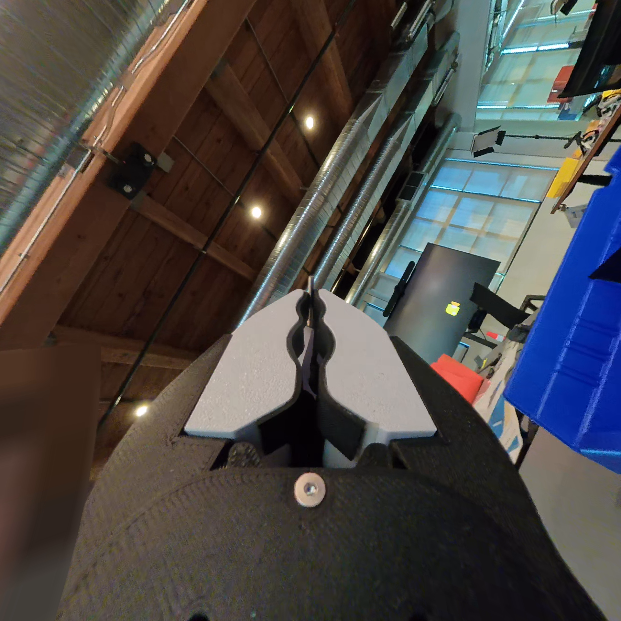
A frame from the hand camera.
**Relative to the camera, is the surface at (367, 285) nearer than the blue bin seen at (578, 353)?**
No

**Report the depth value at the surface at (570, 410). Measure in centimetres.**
Around 20.4 cm

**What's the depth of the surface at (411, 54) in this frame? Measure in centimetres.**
Around 332.2 cm

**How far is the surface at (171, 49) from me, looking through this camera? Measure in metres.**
Around 1.560 m

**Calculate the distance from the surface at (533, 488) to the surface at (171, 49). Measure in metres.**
Around 2.445 m

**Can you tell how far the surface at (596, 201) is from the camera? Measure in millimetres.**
Around 264 mm

